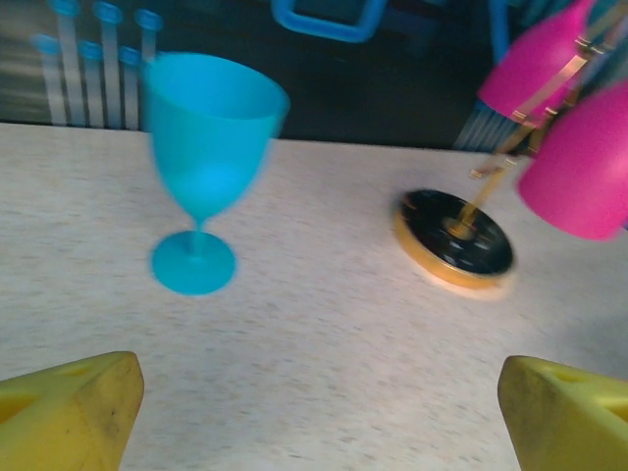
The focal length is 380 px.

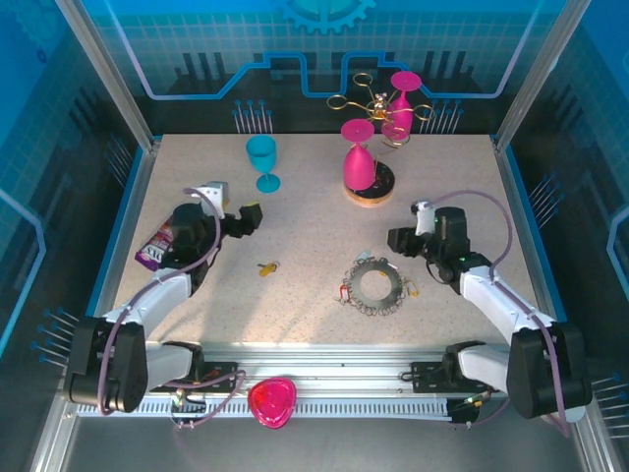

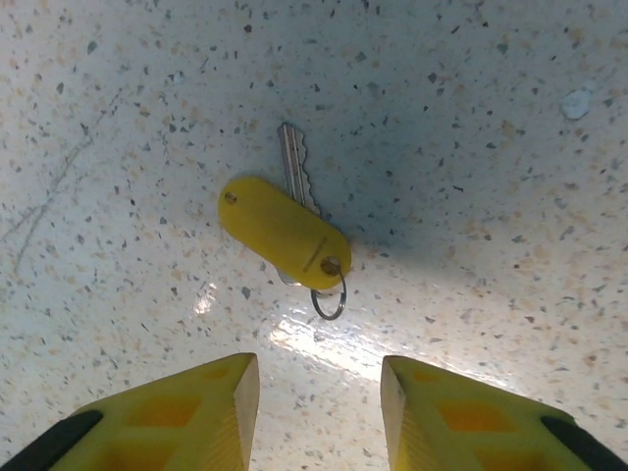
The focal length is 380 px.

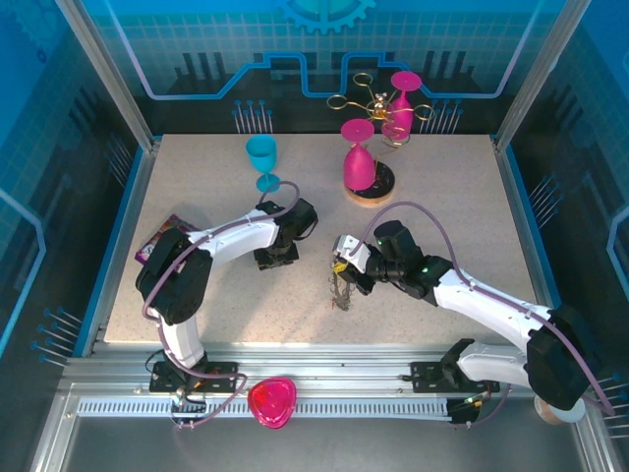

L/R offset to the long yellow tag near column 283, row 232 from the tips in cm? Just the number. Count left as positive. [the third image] 1.2
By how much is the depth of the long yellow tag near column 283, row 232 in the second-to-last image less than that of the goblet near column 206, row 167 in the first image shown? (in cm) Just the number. 10.4
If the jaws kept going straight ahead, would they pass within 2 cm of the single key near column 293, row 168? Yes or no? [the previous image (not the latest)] No
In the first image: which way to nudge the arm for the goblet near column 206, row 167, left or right left
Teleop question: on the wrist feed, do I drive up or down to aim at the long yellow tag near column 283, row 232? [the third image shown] up
